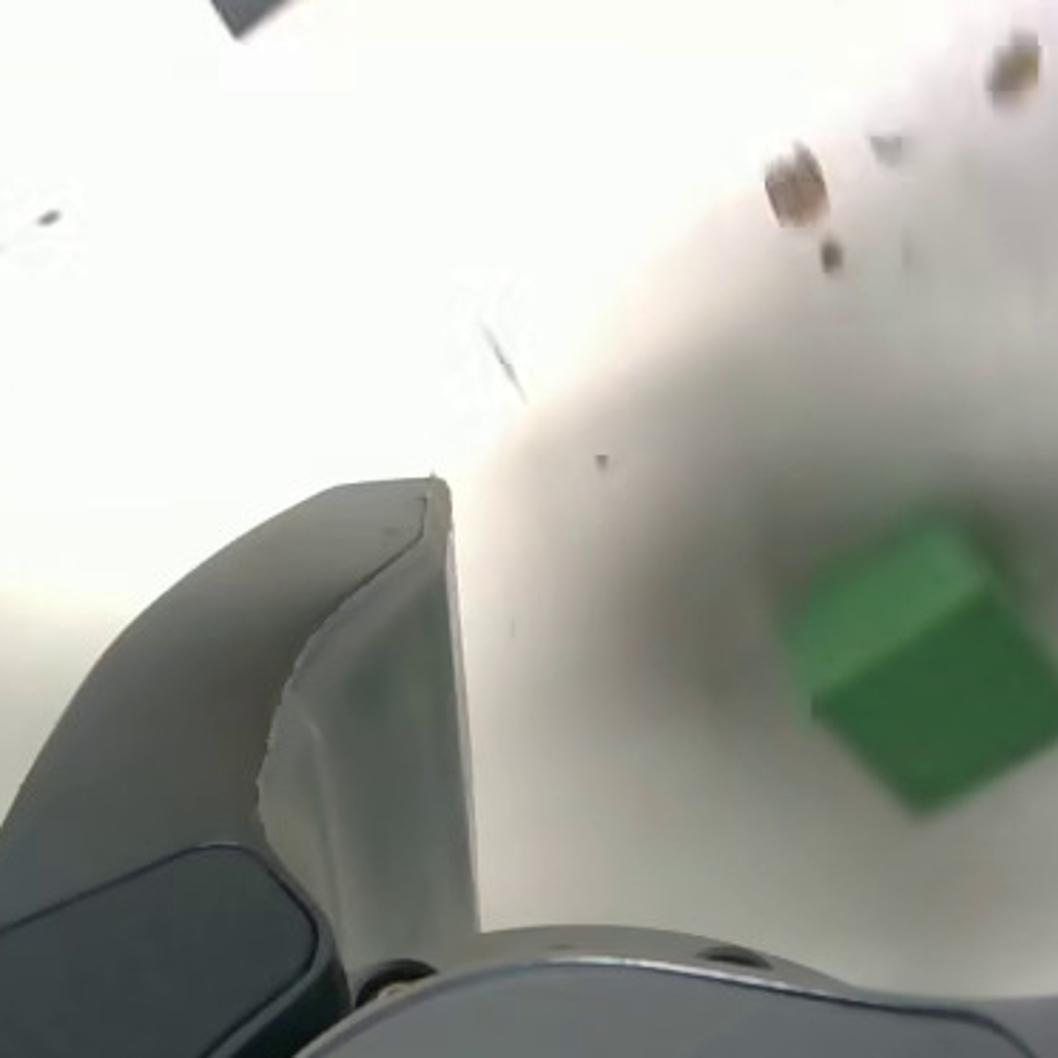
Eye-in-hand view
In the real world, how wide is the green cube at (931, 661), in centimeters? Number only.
4.1
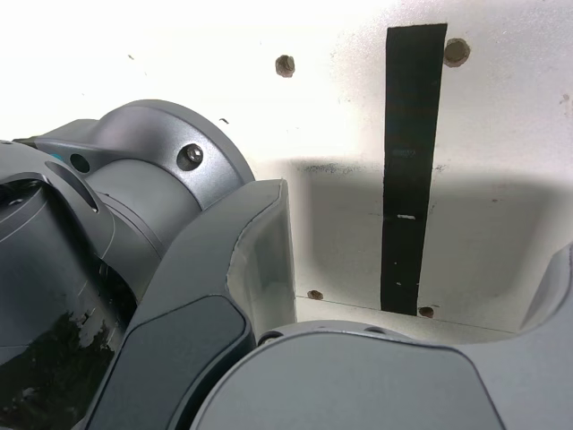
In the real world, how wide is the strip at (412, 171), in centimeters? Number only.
2.0
